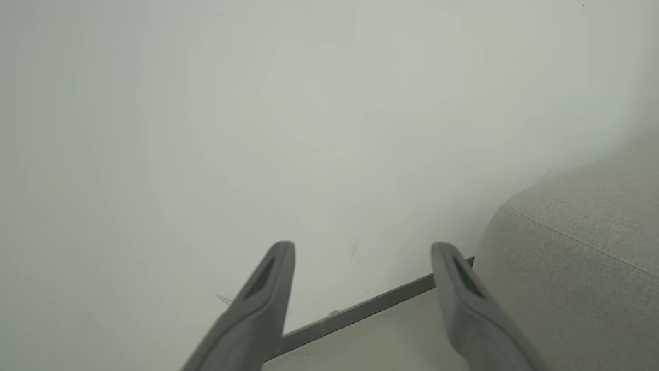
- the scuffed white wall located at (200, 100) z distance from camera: 55.6 centimetres.
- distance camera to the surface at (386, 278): 80.7 centimetres.
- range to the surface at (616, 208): 41.0 centimetres.
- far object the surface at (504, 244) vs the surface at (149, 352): The surface at (149, 352).
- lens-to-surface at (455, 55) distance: 66.9 centimetres.
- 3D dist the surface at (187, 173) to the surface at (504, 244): 51.5 centimetres.
